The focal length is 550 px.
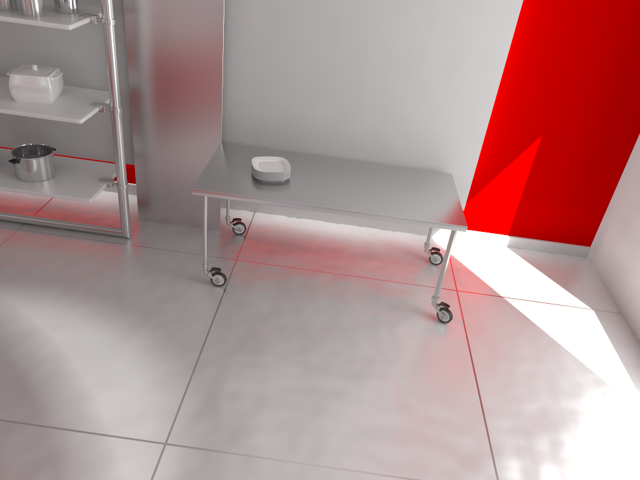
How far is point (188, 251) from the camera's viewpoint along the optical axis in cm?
377

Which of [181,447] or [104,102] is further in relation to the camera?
[104,102]

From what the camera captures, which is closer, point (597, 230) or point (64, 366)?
point (64, 366)

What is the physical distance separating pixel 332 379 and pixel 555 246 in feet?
7.62

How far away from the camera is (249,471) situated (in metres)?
2.40

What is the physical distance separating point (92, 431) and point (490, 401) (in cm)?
196

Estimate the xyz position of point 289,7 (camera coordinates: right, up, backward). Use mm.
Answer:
(-179, 1372, -3275)

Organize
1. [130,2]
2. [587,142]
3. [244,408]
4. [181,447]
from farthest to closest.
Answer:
[587,142] > [130,2] > [244,408] > [181,447]

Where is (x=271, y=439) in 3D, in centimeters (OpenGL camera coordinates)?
(-22, -92, -255)

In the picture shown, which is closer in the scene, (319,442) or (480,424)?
(319,442)

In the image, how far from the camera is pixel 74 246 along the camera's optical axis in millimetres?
3671

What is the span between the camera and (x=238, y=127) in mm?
3687

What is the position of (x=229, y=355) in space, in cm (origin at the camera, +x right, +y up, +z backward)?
(-49, -62, -297)

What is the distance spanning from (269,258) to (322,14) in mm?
1598

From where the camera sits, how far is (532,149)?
154 inches

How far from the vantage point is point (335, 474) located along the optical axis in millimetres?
2436

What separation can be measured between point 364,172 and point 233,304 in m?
1.16

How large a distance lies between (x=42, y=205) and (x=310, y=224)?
1978mm

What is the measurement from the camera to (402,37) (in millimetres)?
3308

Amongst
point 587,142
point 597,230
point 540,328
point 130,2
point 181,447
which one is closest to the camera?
point 181,447

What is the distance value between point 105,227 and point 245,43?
1563 mm

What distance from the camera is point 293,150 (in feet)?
12.3

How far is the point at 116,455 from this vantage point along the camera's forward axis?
2.39m
